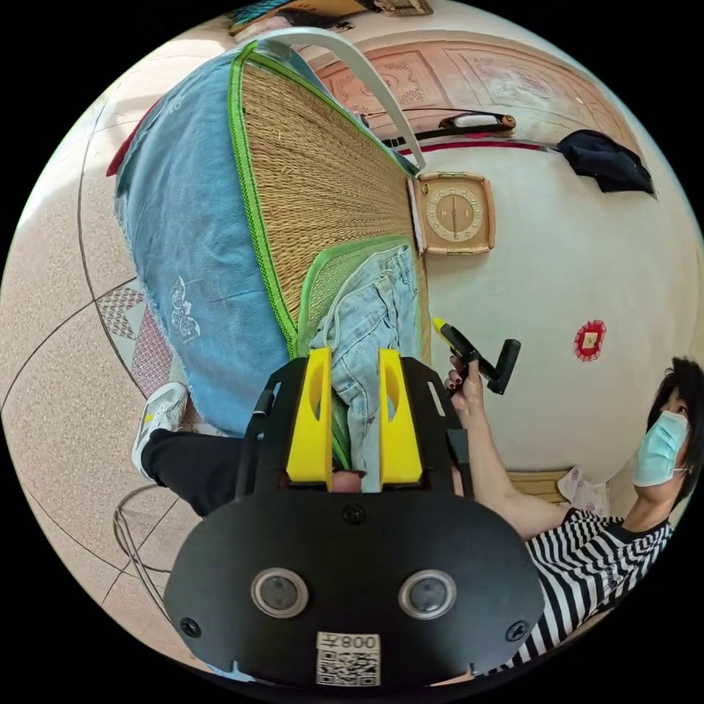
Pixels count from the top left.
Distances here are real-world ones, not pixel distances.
dist the spot at pixel <529, 347> to the spot at pixel <440, 199>: 43.9 in.
foreground pick, the spot at pixel <334, 222> vs the spot at pixel <440, 199>: The spot at pixel <334, 222>.
closest to lens, the spot at pixel <243, 275> or the spot at pixel <408, 441>: The spot at pixel <408, 441>.
camera depth of the spot at pixel <527, 273>: 35.6 in.
distance from camera to the spot at pixel <181, 295>: 9.4 in.
direct distance the spot at pixel <408, 441>–the spot at pixel <181, 295>: 13.9 in.
distance from camera to the spot at pixel <529, 347>: 44.3 in.
